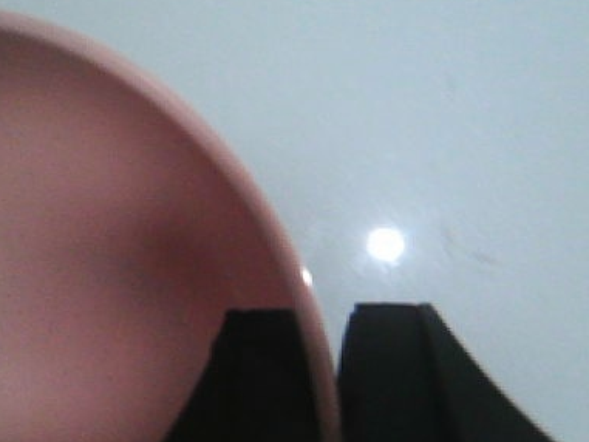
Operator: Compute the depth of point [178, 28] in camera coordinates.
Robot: It's 42.9 cm away.
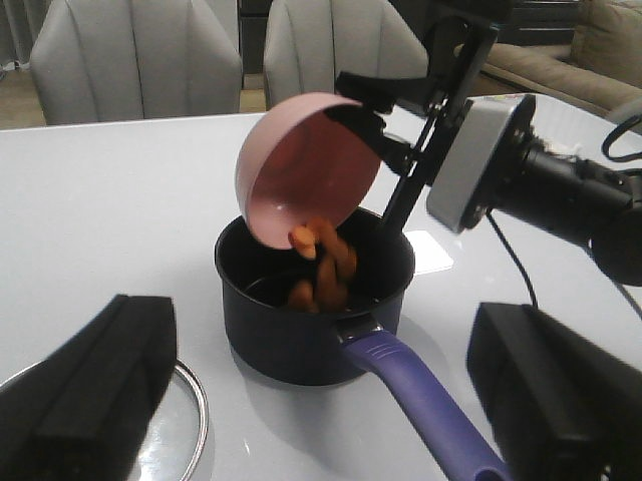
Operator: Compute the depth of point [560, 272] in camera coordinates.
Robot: It's 55.5 cm away.
